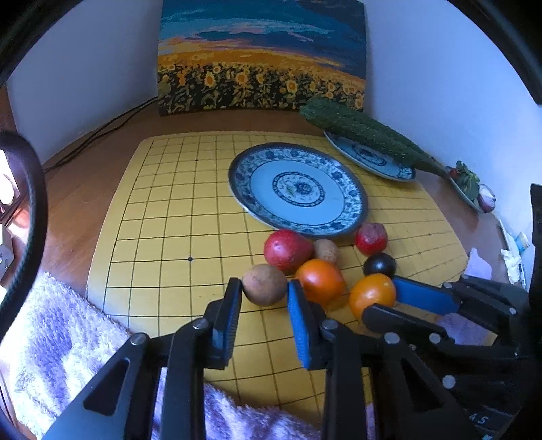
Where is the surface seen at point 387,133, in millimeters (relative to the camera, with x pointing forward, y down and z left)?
(284, -167, -216)

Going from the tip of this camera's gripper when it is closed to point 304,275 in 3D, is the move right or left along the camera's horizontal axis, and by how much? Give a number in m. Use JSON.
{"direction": "right", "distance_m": 0.027}

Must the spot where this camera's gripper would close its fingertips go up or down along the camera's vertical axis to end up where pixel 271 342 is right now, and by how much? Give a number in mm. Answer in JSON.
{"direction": "down", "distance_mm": 38}

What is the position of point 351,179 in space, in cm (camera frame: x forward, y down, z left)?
(22.4, -6.0, -10.5)

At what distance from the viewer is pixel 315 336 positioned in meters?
0.072

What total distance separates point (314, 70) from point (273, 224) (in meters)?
0.412

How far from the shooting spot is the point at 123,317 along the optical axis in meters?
0.112

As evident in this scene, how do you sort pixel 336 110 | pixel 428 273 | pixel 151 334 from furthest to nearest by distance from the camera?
pixel 336 110 > pixel 428 273 > pixel 151 334

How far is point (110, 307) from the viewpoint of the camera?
0.373 feet

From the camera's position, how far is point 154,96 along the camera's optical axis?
13.43 inches

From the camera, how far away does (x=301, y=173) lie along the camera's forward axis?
230 millimetres

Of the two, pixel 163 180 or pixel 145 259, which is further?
pixel 163 180

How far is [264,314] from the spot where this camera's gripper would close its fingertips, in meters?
0.022

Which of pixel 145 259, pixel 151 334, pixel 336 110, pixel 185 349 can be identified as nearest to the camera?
pixel 185 349

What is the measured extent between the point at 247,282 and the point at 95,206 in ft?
0.626

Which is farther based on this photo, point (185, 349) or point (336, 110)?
point (336, 110)

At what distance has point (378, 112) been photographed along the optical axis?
470 mm

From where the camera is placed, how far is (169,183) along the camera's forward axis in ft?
0.658

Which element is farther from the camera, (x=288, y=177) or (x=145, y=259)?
(x=288, y=177)

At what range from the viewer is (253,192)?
7.75 inches

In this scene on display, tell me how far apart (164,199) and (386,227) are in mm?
236

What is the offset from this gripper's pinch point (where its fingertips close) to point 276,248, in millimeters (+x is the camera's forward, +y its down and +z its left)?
(6, -23, -9)

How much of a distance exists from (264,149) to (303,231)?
0.123 metres

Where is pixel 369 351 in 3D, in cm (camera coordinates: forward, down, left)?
(6.3, 4.7, -4.1)

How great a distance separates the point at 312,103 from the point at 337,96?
6.49 inches

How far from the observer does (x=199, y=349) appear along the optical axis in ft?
0.218

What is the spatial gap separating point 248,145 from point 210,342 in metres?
0.250
